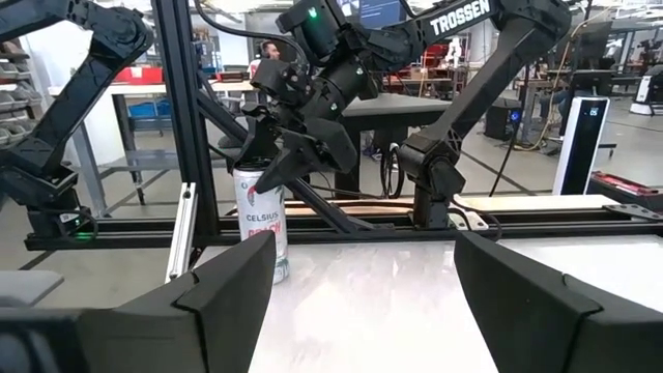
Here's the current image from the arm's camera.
How far is the white can at [261, 207] from where the fingertips are? (in centimeters) Tell me briefly.
Something like 30.7cm.
